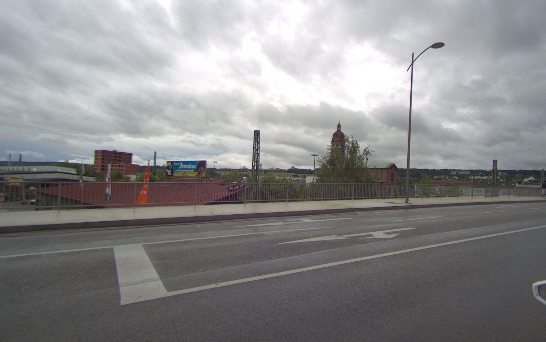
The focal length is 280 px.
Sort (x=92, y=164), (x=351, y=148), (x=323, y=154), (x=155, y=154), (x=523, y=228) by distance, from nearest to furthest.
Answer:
1. (x=523, y=228)
2. (x=92, y=164)
3. (x=351, y=148)
4. (x=323, y=154)
5. (x=155, y=154)

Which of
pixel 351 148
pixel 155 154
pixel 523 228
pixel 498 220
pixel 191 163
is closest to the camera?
pixel 523 228

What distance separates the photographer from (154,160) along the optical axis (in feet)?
241

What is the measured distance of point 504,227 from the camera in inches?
279

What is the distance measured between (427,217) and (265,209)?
193 inches

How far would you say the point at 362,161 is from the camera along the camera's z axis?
87.5ft

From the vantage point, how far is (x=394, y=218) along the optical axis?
25.7 ft

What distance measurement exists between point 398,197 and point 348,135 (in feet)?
37.3

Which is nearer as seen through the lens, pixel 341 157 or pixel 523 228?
pixel 523 228

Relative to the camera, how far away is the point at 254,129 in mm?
22009

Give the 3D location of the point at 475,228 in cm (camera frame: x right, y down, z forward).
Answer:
(465, 124, 649)

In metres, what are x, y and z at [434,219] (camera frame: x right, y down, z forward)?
(4.63, 1.28, 8.13)

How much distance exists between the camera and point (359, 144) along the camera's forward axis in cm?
2672

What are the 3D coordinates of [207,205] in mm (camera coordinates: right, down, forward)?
(-2311, 1057, 9553)

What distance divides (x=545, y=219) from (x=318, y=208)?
7.26m

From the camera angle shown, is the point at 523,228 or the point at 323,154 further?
the point at 323,154

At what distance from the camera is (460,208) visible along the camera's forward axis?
12.6 metres

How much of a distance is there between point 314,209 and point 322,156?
22831mm

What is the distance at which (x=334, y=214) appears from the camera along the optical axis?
8.49 m

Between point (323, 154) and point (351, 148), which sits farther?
point (323, 154)

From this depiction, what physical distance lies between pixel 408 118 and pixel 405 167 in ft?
9.15

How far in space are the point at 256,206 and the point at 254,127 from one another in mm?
12452

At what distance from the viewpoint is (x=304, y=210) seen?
9.55 metres
